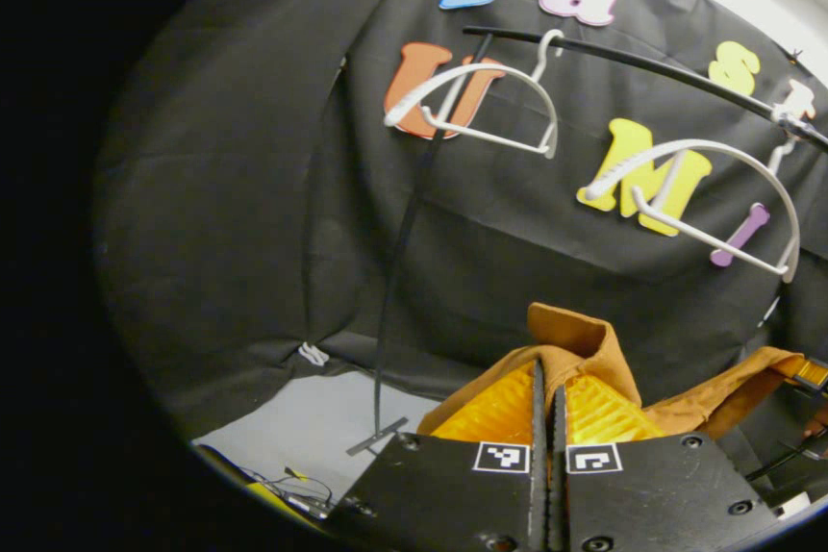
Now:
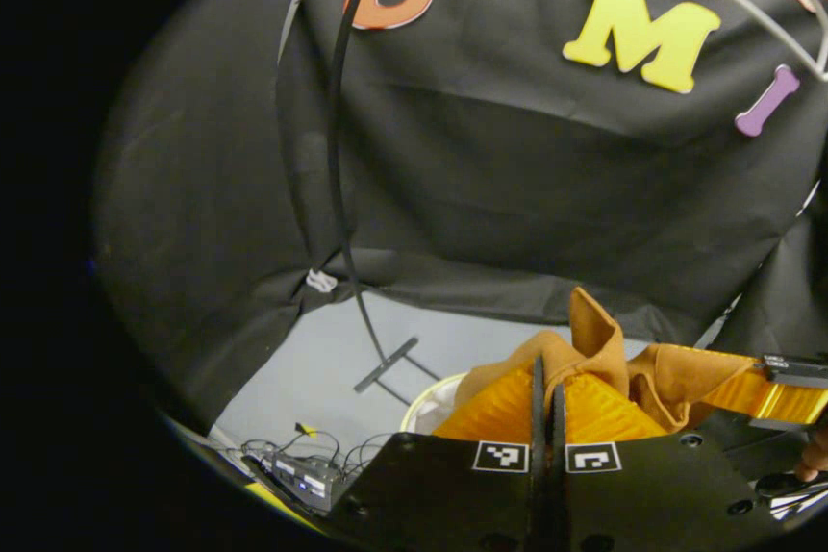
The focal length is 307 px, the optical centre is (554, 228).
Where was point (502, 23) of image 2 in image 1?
[530, 158]
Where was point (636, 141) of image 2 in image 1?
[625, 275]
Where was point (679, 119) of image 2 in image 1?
[664, 259]
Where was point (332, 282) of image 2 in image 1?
[324, 357]
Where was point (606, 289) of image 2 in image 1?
hidden
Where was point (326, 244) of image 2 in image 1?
[325, 324]
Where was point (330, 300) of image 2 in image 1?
[320, 372]
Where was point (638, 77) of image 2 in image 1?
[635, 222]
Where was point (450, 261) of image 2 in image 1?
[442, 358]
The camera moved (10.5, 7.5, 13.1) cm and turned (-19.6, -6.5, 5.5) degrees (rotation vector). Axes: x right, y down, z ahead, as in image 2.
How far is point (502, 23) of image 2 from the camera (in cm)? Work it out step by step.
In image 1: (530, 158)
Lens distortion: too large to triangulate
Estimated depth ≈ 51.7 cm
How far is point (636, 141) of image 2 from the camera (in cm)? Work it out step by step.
In image 1: (625, 275)
Lens distortion: too large to triangulate
Estimated depth ≈ 70.3 cm
